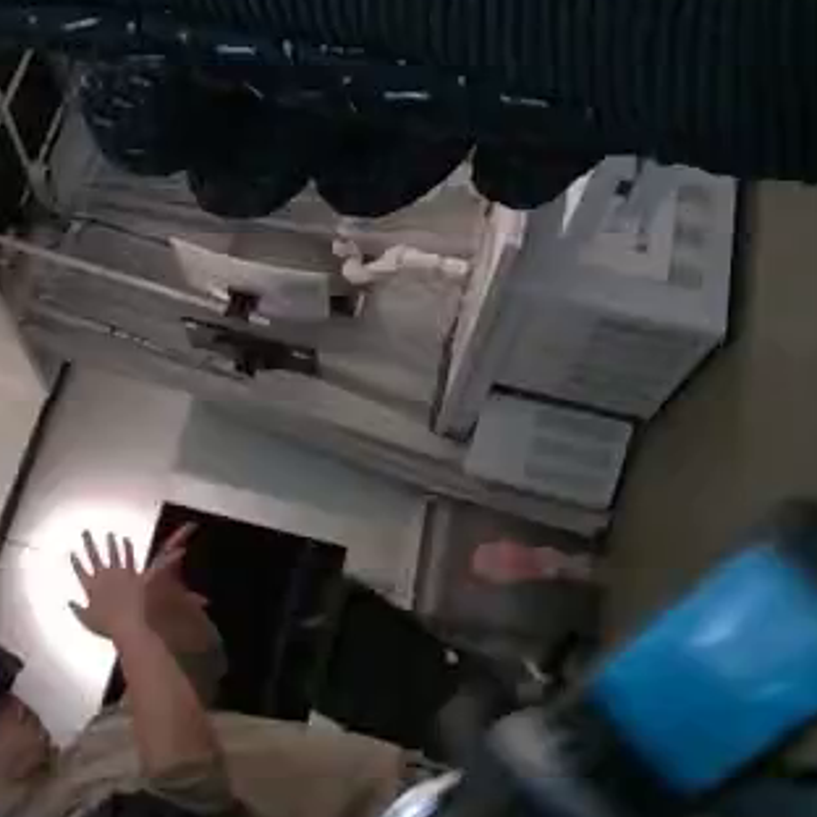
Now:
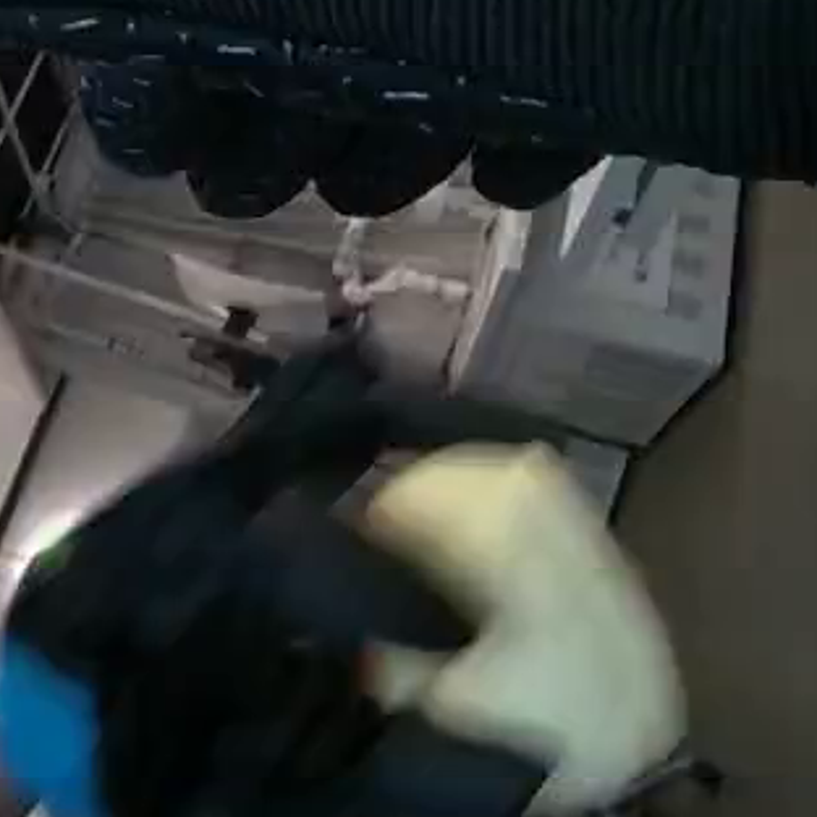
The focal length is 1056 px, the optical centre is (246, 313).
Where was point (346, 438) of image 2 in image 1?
moved
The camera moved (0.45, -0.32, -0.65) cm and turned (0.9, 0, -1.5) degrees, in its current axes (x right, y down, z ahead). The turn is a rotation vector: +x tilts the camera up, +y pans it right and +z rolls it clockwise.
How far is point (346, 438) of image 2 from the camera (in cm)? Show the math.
Same point in image 1: it moved, so can't triangulate
Depth by eye ≈ 21.7 cm
